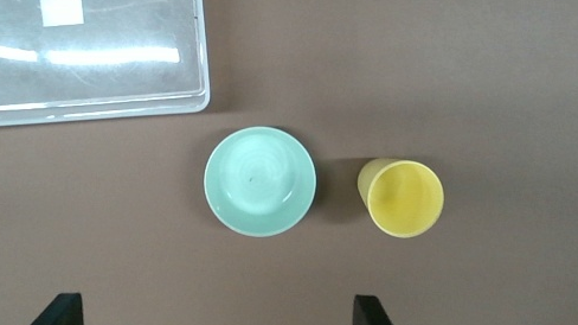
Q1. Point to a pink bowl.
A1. I can't tell, because I don't see any pink bowl.

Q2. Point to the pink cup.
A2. I don't see any pink cup in this image.

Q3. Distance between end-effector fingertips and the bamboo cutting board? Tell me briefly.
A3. This image doesn't seem to have a bamboo cutting board in it.

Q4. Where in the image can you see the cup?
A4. (405, 198)

